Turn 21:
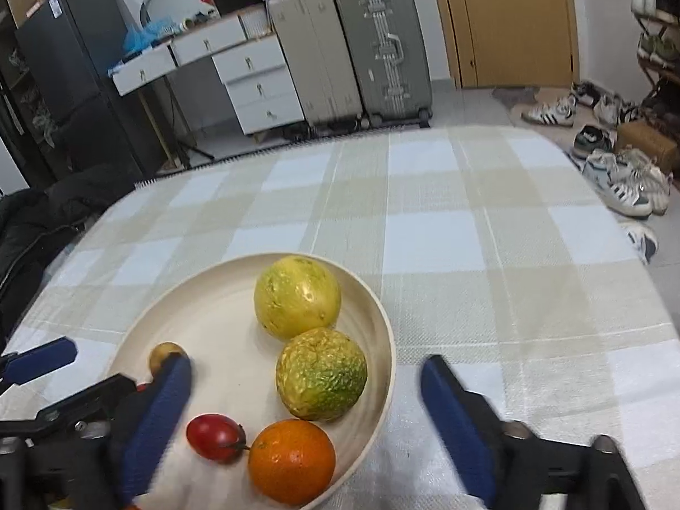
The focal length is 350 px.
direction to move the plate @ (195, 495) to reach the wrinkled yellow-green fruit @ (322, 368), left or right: right
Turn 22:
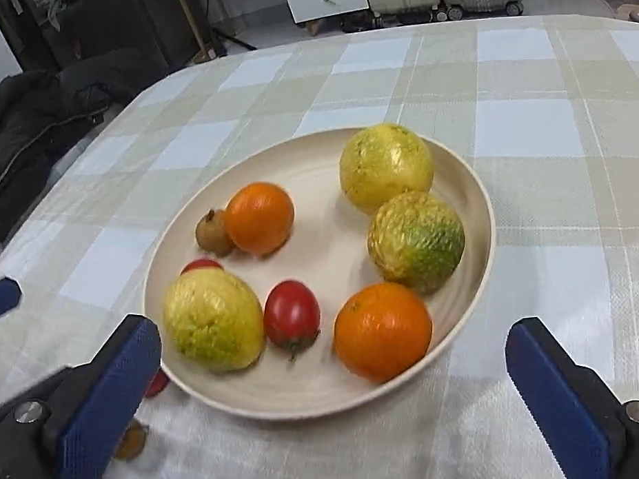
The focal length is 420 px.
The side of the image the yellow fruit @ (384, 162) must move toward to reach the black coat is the left.
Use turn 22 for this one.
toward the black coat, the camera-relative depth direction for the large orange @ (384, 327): farther
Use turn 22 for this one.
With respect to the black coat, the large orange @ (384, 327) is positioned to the right in the frame.
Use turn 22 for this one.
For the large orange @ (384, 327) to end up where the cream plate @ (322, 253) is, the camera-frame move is 1 inch left, 1 inch up and 3 inches forward.
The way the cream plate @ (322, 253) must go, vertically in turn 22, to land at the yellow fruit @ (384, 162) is up.
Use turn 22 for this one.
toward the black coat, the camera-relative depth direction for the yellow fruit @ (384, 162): farther
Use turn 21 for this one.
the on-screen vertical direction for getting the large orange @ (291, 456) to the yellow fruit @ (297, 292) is up
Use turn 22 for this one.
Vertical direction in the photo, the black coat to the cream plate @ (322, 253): down.
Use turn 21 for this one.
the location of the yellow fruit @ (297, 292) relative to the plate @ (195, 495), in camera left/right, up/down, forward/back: 2 inches right, 5 inches up and 1 inch forward
